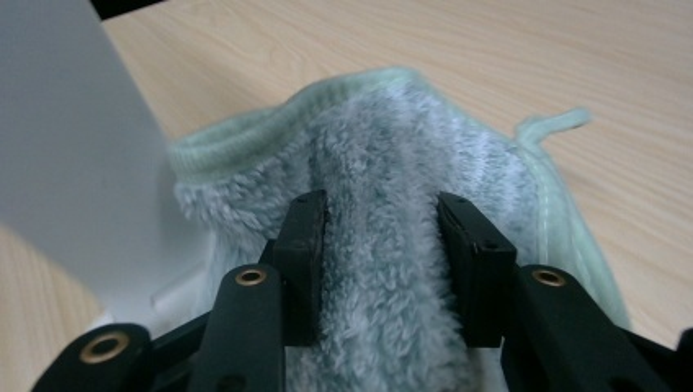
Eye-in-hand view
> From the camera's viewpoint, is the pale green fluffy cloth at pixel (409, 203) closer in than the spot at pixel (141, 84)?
yes
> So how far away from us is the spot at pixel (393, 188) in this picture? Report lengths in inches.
From the viewpoint of this photo, the spot at pixel (393, 188) is 3.7in away.
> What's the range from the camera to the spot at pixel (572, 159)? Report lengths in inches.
The z-distance from the camera to the spot at pixel (572, 159) is 7.7in.
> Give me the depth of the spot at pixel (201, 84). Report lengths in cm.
The spot at pixel (201, 84) has a depth from the camera of 26.5cm.
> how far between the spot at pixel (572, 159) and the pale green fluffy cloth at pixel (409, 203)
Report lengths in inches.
The pale green fluffy cloth at pixel (409, 203) lies at a distance from the spot at pixel (572, 159) of about 6.1in.
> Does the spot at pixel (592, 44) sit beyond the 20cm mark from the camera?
yes
